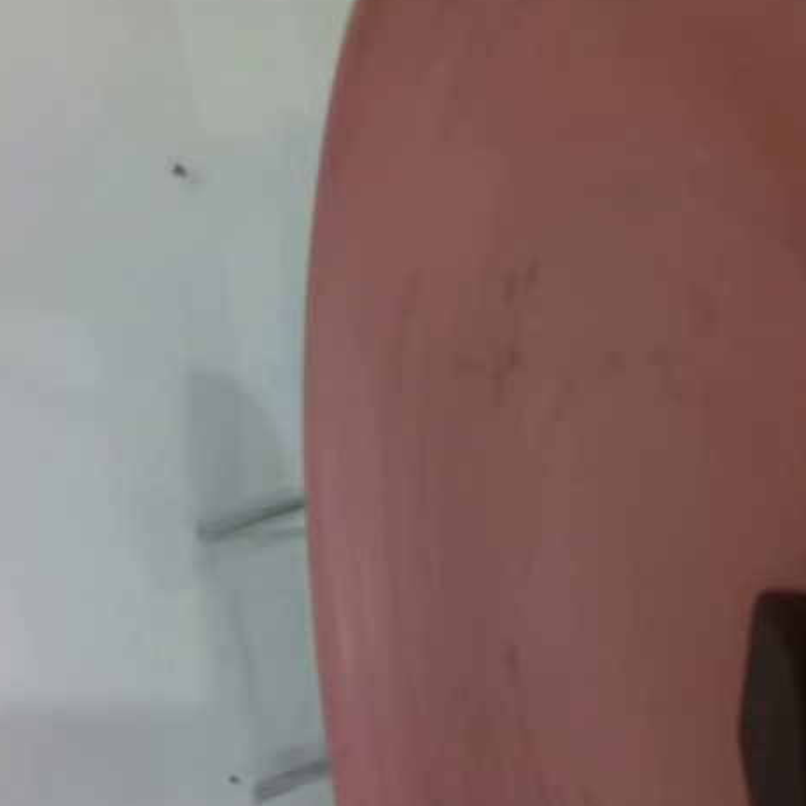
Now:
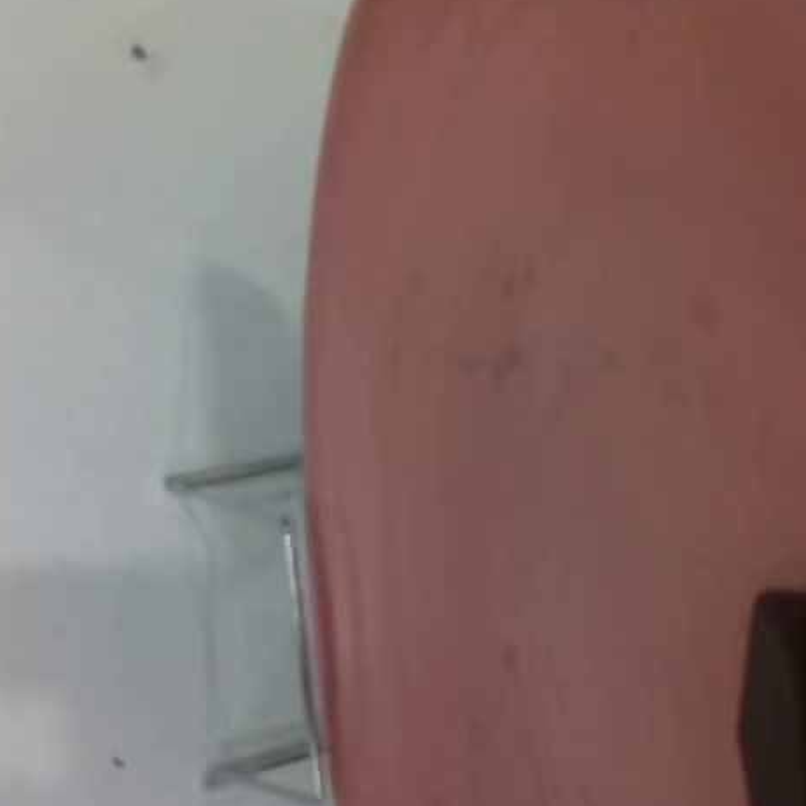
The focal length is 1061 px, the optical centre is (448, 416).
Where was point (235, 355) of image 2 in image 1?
[291, 416]
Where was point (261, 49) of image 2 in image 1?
[278, 153]
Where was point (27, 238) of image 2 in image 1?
[105, 339]
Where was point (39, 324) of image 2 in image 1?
[124, 410]
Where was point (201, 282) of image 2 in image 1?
[255, 357]
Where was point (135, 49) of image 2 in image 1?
[177, 168]
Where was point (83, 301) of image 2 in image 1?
[158, 386]
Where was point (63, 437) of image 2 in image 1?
[157, 505]
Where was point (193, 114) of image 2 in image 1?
[228, 216]
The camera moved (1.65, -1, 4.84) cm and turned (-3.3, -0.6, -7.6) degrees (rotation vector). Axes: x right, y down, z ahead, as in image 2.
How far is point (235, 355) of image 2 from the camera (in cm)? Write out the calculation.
In image 1: (291, 416)
Lens distortion: small
With the camera's turn undone = (291, 416) rotated by (3.3, 0.6, 7.6) degrees = (307, 335)
Parallax in x = 307 − 235 = 72 px
Pixels from centre = 307 − 448 = -141 px
Depth = (focal length × move right − pixels from centre × move ahead) / parallax = (1061 × 1.65 − (-141) × 4.84) / 72 = (1750.65 − (-682.44)) / 72 = 2433.09 / 72 = 33.8 cm
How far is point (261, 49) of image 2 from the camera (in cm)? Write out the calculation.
In image 1: (278, 153)
Lens distortion: small
With the camera's turn undone = (278, 153) rotated by (3.3, 0.6, 7.6) degrees = (327, 68)
Parallax in x = 327 − 261 = 66 px
Pixels from centre = 327 − 448 = -121 px
Depth = (focal length × move right − pixels from centre × move ahead) / parallax = (1061 × 1.65 − (-121) × 4.84) / 66 = (1750.65 − (-585.64)) / 66 = 2336.29 / 66 = 35.4 cm
